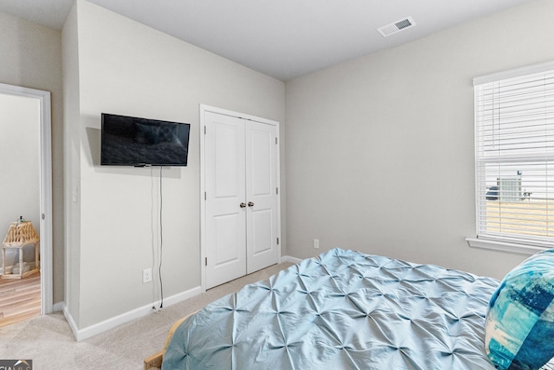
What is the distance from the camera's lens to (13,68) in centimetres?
241

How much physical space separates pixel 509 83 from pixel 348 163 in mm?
1691

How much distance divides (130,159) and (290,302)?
1809mm

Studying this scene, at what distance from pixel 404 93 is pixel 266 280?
255cm

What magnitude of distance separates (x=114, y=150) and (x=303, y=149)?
2468 mm

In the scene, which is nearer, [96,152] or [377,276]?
[377,276]

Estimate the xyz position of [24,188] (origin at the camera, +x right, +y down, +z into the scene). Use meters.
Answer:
(-3.64, 0.05, 3.91)

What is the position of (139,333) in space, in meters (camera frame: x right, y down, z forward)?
(-1.17, 1.25, 2.34)

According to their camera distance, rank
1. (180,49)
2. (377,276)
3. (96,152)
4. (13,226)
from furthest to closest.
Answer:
(13,226) → (180,49) → (96,152) → (377,276)

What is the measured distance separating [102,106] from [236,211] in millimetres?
1848

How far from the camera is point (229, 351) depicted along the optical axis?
114 centimetres

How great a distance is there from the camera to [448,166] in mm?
2826

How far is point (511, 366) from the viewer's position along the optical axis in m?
1.01

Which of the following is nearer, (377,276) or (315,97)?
(377,276)

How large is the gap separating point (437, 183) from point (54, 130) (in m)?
3.87

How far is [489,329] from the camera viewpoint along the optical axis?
1120 millimetres

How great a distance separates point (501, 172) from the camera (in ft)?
8.47

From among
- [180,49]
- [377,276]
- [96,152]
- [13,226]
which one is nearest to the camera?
[377,276]

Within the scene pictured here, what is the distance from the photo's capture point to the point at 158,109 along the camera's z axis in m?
2.72

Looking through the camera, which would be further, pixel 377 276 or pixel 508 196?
pixel 508 196

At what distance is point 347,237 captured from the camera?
359 cm

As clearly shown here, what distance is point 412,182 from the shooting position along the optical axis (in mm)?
3054

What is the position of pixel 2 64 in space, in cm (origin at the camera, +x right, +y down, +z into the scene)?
(-241, -106, 235)
